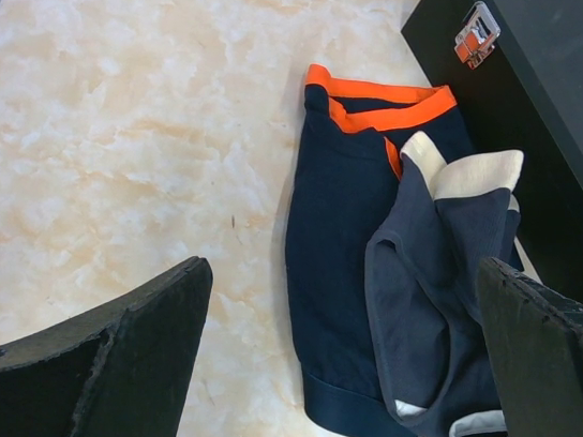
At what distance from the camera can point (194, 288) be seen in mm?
136

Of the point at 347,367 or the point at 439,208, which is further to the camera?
the point at 439,208

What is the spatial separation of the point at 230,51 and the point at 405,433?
33.4 cm

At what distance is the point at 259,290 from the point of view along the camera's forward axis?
0.359m

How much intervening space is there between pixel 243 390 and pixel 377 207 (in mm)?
169

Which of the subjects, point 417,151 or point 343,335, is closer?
point 343,335

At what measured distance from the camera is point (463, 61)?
36.9 cm

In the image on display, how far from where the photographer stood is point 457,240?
1.122 feet

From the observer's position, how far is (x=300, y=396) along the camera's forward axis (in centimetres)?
34.7

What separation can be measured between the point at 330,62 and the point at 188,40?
12.2cm

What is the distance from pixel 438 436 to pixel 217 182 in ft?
0.844

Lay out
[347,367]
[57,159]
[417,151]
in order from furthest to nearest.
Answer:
[417,151] > [57,159] > [347,367]

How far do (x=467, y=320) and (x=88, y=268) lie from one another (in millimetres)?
283

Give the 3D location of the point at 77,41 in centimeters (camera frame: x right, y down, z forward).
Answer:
(-16.7, -14.0, 37.8)

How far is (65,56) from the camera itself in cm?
37.4

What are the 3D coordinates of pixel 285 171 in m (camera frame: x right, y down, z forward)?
(-0.004, -0.038, 0.382)

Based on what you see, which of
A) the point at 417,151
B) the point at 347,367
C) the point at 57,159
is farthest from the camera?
the point at 417,151

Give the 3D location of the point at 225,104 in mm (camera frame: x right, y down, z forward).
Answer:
(-53, -94, 386)

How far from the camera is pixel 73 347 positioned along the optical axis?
0.267ft

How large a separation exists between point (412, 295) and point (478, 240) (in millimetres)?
64

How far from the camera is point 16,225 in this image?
1.126 feet

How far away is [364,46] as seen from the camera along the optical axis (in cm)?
41.9

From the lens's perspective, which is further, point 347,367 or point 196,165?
point 196,165
